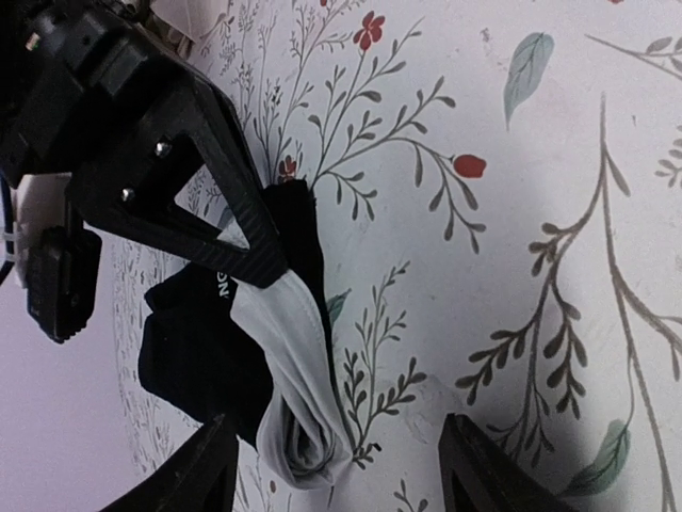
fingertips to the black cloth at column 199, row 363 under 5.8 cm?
Nope
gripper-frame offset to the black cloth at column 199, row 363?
7.2 cm to the left / 4.0 cm down / 6.9 cm forward
